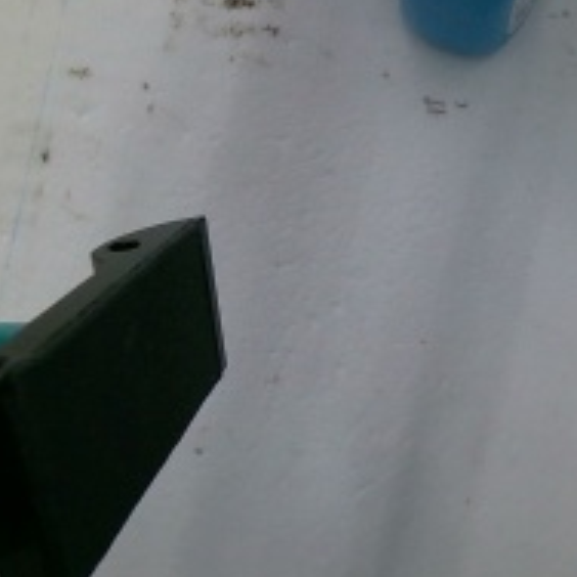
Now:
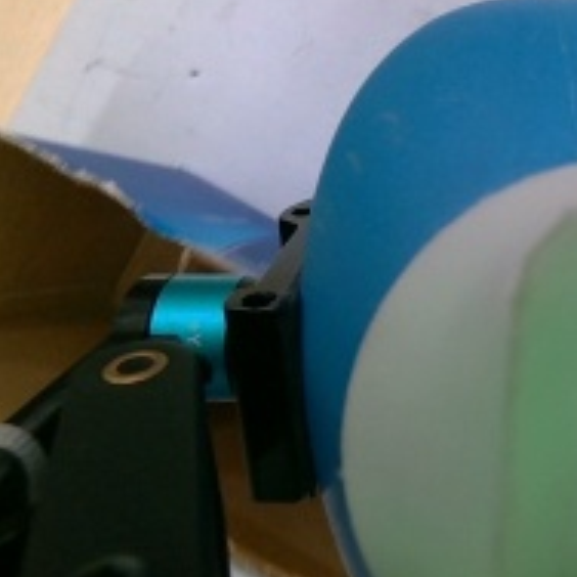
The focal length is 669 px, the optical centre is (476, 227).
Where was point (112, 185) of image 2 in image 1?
out of view
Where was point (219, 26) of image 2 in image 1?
out of view
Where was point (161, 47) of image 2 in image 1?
out of view
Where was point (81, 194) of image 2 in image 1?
out of view
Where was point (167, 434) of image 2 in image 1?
on the gripper
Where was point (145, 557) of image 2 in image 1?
on the gripper
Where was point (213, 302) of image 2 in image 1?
on the gripper
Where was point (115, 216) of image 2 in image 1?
out of view
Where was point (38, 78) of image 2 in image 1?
out of view
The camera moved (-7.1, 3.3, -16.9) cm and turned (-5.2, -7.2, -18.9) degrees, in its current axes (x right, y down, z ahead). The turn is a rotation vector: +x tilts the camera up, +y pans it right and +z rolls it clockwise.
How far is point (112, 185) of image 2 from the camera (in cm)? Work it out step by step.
Match in image 1: out of view, so can't triangulate
Estimated depth: about 26.1 cm
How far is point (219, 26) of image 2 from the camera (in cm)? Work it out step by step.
Match in image 1: out of view, so can't triangulate
Estimated depth: about 41.5 cm
